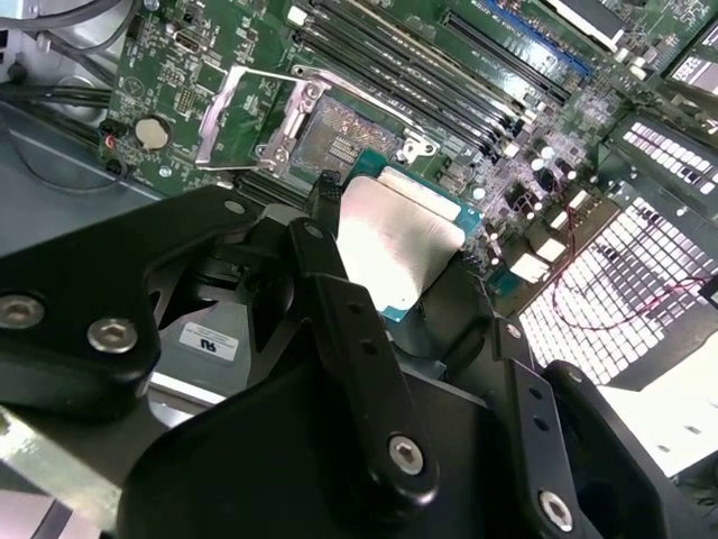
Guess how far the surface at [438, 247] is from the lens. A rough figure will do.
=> About 15 cm.
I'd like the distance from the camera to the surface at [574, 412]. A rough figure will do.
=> It's 10 cm away.
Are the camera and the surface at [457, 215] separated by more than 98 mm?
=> Yes
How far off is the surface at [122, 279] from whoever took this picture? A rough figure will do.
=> I'd say 7 cm.
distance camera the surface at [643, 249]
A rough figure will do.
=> That's 25 cm.
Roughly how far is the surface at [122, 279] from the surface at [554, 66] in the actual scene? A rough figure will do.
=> Looks like 27 cm.
